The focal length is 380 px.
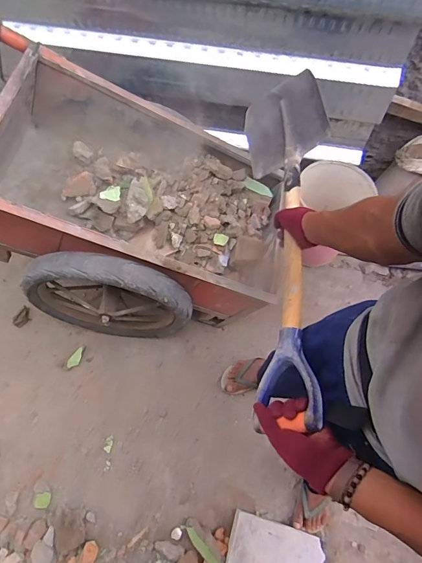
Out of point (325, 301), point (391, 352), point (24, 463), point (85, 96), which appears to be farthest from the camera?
point (325, 301)

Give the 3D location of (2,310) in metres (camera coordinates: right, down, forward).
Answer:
(-0.815, 0.115, 1.490)

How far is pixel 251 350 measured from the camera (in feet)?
4.890

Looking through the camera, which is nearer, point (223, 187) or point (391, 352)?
point (391, 352)

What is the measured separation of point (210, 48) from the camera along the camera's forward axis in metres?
1.274

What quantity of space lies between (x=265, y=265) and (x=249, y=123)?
485 millimetres

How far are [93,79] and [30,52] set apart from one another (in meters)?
0.178

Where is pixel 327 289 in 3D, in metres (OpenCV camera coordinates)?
(0.493, 0.034, 1.615)

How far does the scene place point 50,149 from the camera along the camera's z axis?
52.20 inches

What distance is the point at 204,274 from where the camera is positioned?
3.614 ft

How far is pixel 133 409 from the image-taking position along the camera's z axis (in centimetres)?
140.9

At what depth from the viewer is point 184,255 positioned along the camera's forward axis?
1.288 m

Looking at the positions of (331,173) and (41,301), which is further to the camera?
(331,173)

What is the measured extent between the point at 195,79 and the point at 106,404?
3.991 feet

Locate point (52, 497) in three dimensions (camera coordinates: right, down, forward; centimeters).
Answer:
(-53.9, 73.8, 129.6)

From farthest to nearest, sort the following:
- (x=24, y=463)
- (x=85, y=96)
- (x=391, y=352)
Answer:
(x=24, y=463), (x=85, y=96), (x=391, y=352)

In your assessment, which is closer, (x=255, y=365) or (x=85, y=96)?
(x=85, y=96)

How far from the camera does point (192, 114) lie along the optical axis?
4.854ft

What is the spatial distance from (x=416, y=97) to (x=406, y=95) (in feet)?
0.132

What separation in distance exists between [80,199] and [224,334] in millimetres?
728

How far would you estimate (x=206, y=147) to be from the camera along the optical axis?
1.329 metres

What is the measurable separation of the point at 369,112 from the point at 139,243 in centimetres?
94.4

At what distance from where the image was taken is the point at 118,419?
139.8cm
